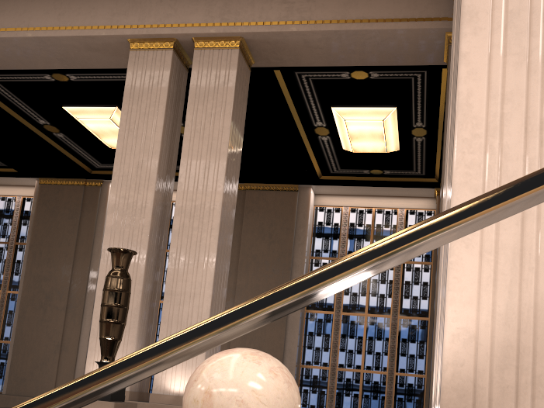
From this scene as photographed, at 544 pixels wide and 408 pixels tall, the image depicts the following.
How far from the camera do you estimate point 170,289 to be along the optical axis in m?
9.52

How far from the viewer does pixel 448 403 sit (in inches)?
91.1

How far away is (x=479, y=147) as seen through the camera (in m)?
2.57

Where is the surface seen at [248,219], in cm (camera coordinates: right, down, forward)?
(-57, 38, 1678)

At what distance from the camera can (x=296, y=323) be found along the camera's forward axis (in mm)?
15839

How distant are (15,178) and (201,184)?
34.1 feet

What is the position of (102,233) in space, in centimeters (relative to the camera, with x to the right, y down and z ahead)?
(-433, 78, 1758)

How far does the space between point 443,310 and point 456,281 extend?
22 centimetres

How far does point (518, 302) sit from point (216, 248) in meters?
7.38

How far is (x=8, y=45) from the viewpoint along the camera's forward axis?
11.4 metres

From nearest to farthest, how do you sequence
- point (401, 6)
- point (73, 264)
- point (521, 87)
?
point (521, 87), point (401, 6), point (73, 264)

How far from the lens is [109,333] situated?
26.4ft

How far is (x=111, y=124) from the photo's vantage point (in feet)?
46.2

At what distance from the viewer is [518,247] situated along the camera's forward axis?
243 centimetres

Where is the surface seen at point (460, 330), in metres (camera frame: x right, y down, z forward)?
(0.67, 0.45, 2.38)

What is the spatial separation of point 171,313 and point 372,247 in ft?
25.8

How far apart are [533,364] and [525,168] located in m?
0.71

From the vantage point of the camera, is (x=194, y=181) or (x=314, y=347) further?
(x=314, y=347)

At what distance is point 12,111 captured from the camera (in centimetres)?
1446

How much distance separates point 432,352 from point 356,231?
8372 mm

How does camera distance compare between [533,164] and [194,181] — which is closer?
[533,164]

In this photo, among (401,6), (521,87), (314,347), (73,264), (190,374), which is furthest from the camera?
(73,264)

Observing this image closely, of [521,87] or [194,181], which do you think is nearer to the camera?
[521,87]
